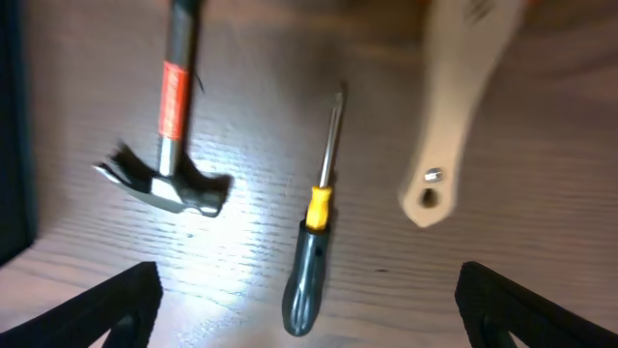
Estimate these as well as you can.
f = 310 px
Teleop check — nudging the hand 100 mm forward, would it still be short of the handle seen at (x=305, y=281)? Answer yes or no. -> no
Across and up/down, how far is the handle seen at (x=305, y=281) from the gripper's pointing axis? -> left: 1 mm; down: 60 mm
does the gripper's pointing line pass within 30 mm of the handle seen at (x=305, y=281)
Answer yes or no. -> no
